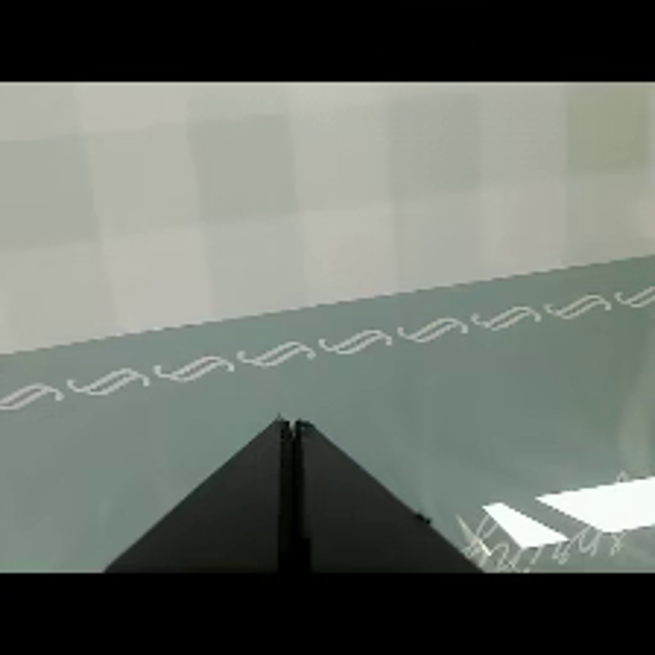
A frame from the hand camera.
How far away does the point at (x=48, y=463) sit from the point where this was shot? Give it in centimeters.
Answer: Approx. 29.2 centimeters.
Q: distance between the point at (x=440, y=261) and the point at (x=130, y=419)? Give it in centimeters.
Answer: Approx. 14.8 centimeters.
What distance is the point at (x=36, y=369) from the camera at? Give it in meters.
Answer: Approx. 0.281 meters.
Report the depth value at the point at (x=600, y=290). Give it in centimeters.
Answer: Approx. 32.2 centimeters.
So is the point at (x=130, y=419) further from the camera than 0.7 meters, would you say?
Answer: Nope.
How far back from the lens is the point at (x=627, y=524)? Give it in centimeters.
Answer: Approx. 35.6 centimeters.
